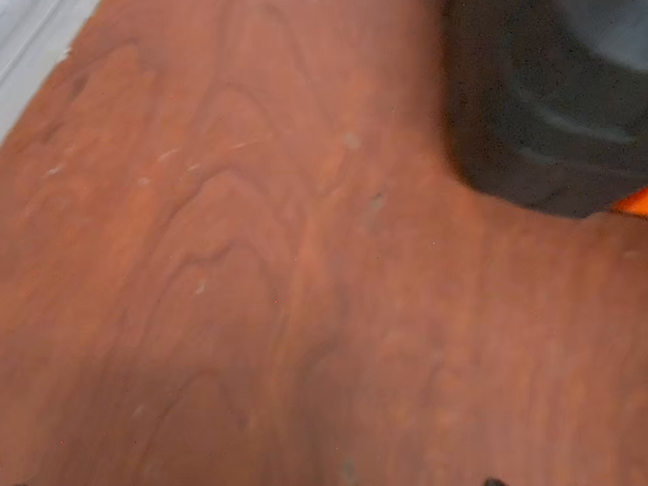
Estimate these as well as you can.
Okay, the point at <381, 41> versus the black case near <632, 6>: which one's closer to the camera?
The black case near <632, 6>.

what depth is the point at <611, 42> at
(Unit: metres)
0.124 metres.

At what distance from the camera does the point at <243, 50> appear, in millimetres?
202 millimetres.

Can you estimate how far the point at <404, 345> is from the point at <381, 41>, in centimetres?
13.7 centimetres.

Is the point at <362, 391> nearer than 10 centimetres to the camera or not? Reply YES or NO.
NO.

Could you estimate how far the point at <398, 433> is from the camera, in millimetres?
144 millimetres.

